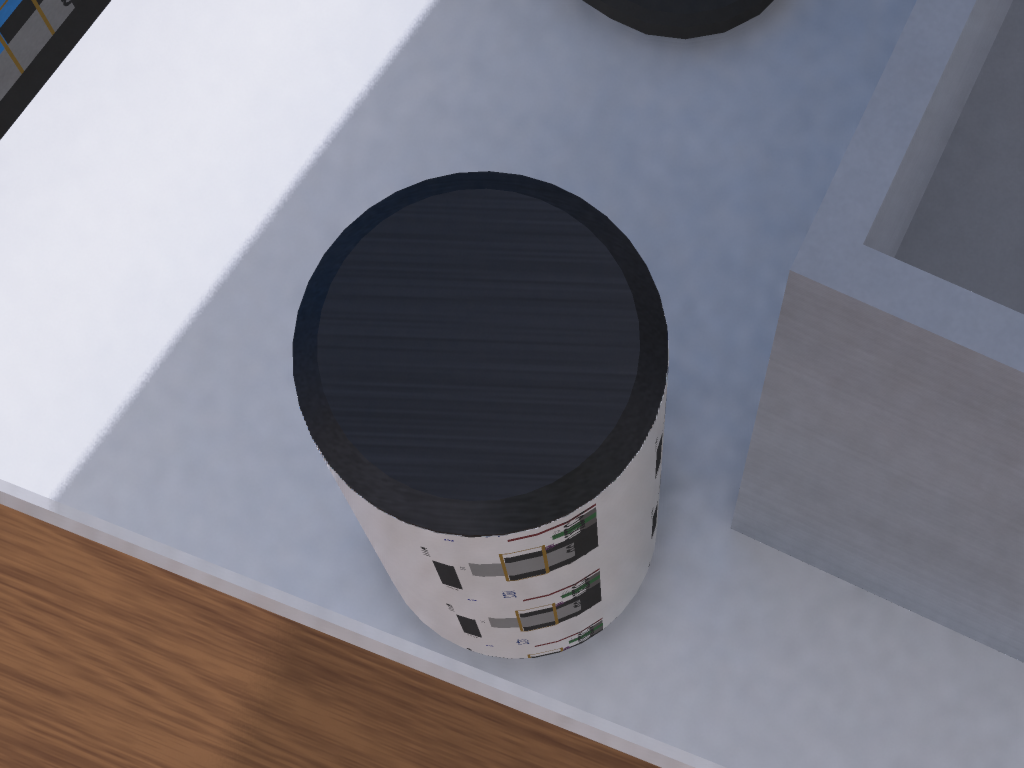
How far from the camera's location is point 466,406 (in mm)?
330

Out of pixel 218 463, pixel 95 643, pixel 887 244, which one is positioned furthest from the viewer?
pixel 95 643

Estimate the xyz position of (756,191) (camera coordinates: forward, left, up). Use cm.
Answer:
(47.7, -4.9, 3.8)

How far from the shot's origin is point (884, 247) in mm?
383

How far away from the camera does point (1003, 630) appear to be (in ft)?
1.421

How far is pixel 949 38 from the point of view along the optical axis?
30.2cm

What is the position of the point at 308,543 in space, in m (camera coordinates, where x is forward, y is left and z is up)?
(0.463, 0.039, -0.031)

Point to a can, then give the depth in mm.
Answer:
(492,405), 330 mm

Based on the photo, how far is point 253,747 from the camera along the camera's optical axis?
1.234m

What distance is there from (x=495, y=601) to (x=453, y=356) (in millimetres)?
66

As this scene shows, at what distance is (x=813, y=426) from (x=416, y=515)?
67 mm

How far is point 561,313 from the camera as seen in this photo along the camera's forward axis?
0.333m

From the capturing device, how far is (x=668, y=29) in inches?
18.89

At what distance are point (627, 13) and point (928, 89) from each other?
18.4 centimetres

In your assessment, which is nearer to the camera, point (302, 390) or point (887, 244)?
point (302, 390)

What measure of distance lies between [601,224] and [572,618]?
0.336 ft

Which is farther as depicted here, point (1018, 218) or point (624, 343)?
point (1018, 218)

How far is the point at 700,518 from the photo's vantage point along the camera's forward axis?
46.1 centimetres
